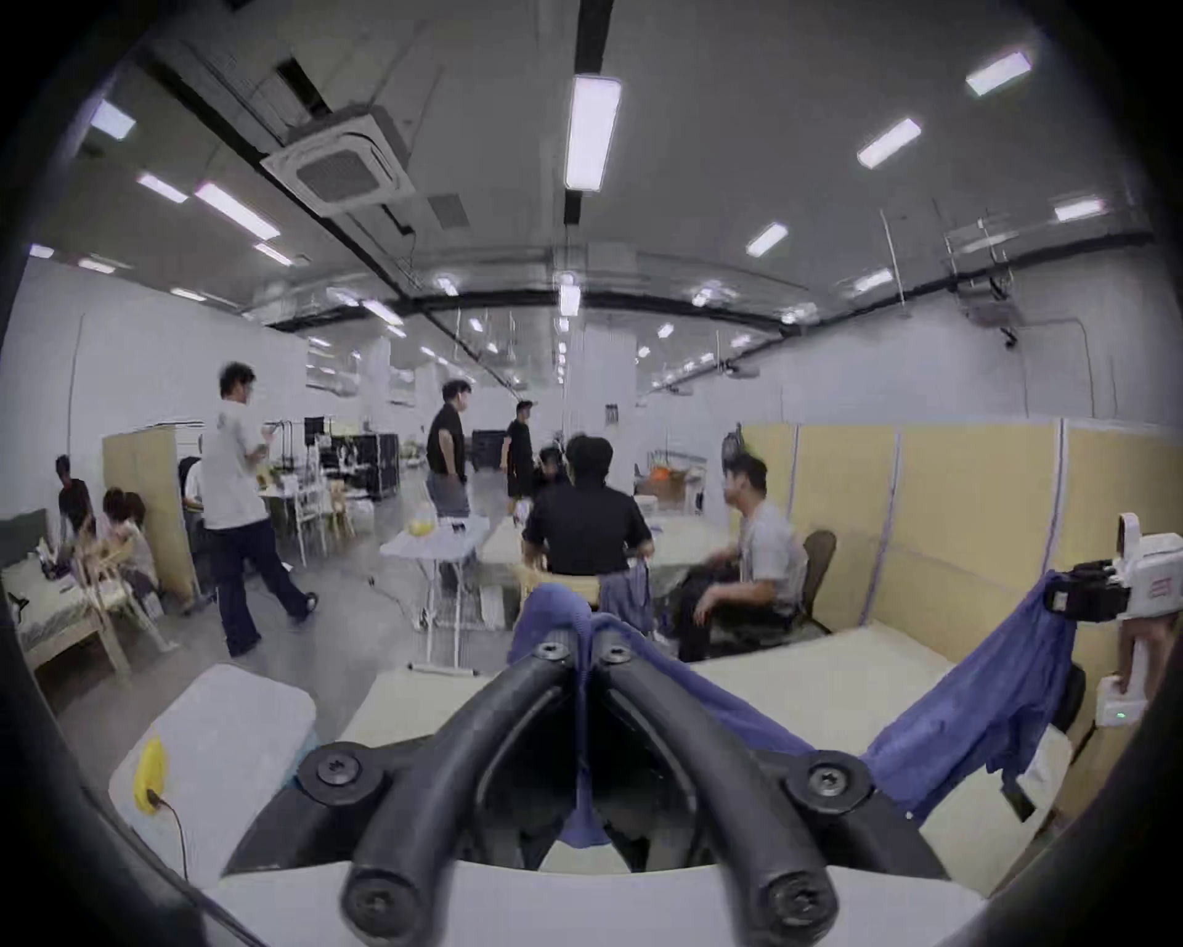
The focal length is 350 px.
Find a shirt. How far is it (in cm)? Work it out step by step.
Pixel: (585, 528)
Opposite edges: (525, 529), (649, 531)
Span in the image = sqrt((649 - 525)**2 + (531 - 529)**2) = 124 px
Real span ~ 54.3 cm
Depth = focal length * real span / span in the image = 350 * 54.3 / 124 = 153.3 cm
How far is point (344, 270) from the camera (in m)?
5.092
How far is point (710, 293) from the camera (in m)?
6.201
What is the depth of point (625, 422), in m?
6.684
